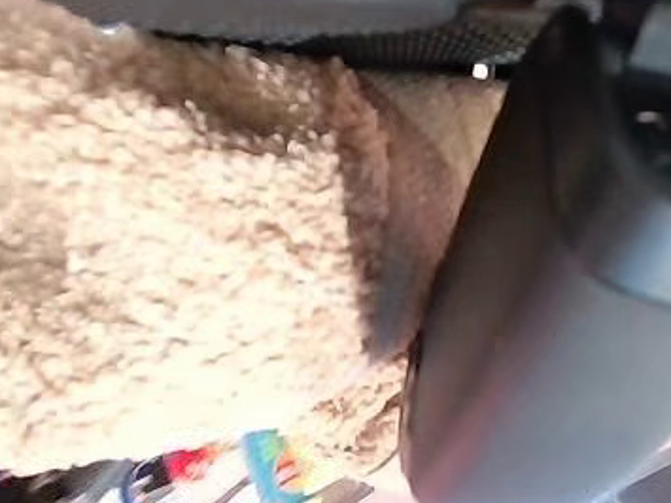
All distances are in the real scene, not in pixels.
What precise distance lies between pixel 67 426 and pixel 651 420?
2.84 inches

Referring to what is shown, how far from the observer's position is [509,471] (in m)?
0.08

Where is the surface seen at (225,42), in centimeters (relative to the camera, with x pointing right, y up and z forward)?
(-1.3, 2.5, 7.0)

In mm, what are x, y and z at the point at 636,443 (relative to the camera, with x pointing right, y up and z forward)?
(38, -24, 71)

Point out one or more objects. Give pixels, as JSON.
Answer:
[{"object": "cloth", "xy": [110, 261]}]

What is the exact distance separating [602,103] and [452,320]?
0.120 ft

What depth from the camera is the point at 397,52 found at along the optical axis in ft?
0.23

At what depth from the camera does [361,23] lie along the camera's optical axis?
0.06m

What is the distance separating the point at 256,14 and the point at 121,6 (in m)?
0.01

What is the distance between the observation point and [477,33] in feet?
0.23

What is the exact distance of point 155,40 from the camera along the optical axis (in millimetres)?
71

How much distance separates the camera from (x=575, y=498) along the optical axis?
0.08 m

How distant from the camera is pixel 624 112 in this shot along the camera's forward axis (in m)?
0.05

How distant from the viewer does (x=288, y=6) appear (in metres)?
0.06
